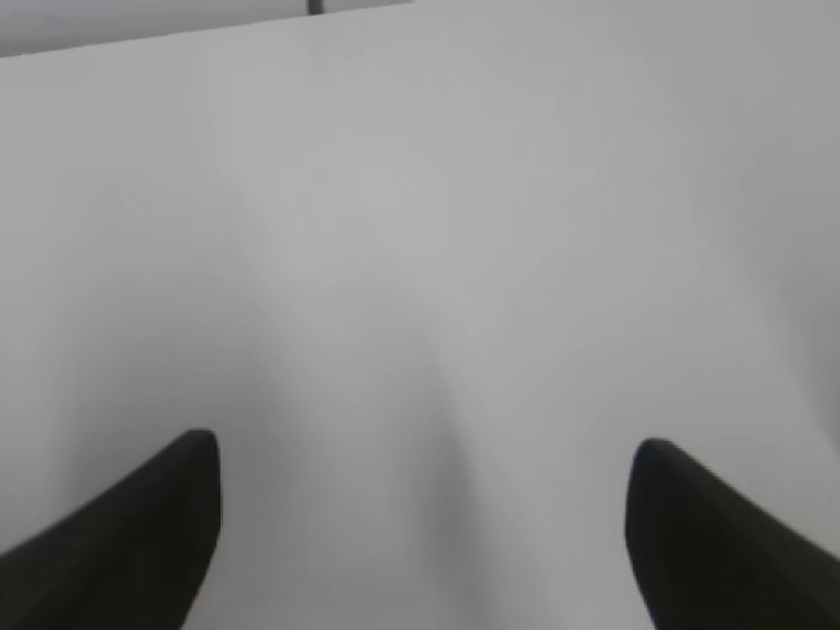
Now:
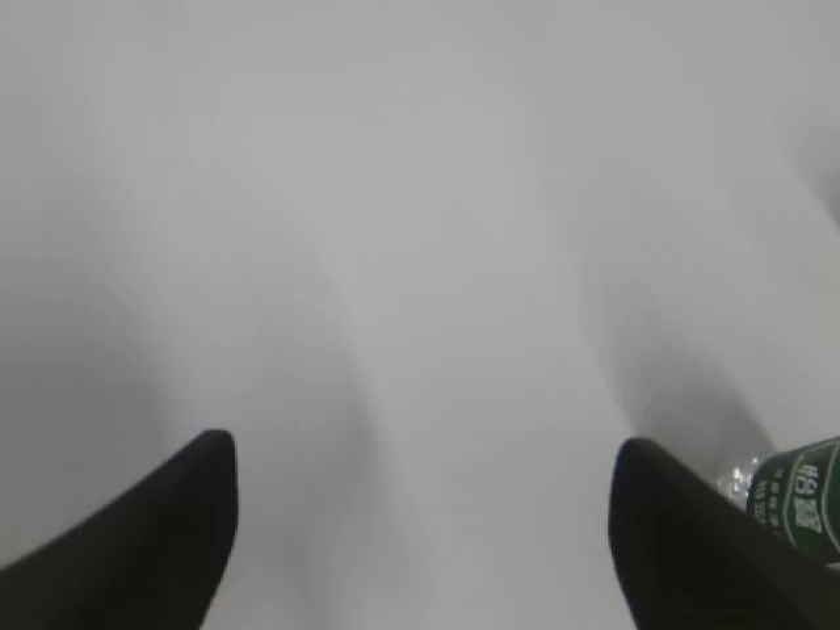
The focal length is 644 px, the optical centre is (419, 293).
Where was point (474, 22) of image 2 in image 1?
[611, 19]
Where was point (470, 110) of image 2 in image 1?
[613, 102]
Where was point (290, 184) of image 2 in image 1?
[431, 180]
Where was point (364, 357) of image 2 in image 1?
[515, 349]
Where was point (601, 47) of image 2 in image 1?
[752, 34]
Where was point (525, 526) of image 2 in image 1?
hidden
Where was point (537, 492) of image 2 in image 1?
hidden
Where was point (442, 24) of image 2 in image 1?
[578, 22]
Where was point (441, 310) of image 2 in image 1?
[596, 301]
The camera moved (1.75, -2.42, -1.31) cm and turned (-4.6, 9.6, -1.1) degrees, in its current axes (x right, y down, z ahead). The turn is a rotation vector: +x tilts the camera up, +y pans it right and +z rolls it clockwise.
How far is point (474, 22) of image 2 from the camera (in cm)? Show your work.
Same point in image 1: (611, 19)
Lens distortion: small
Without the rotation = (611, 19) rotated by (4.6, -9.6, 1.1) degrees = (509, -30)
Shift in y = -30 - 22 = -52 px
Pixels from centre = -30 - 293 = -323 px
Depth = (focal length · move down - pixels from centre · move ahead) / shift = (644 · (-2.42) - (-323) · (-1.31)) / (-52) = (-1558.48 - 423.13) / (-52) = -1981.61 / (-52) = 38.1 cm
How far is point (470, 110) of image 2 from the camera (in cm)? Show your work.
Same point in image 1: (613, 102)
Lens distortion: small
Without the rotation = (613, 102) rotated by (4.6, -9.6, 1.1) degrees = (508, 55)
Shift in y = 55 - 110 = -55 px
Pixels from centre = 55 - 293 = -238 px
Depth = (focal length · move down - pixels from centre · move ahead) / shift = (644 · (-2.42) - (-238) · (-1.31)) / (-55) = (-1558.48 - 311.78) / (-55) = -1870.26 / (-55) = 34.0 cm
